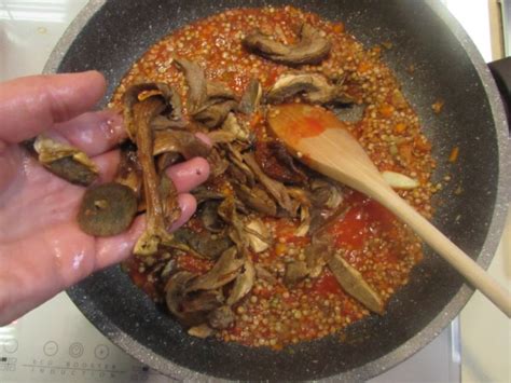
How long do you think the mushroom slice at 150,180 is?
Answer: 7.5 cm
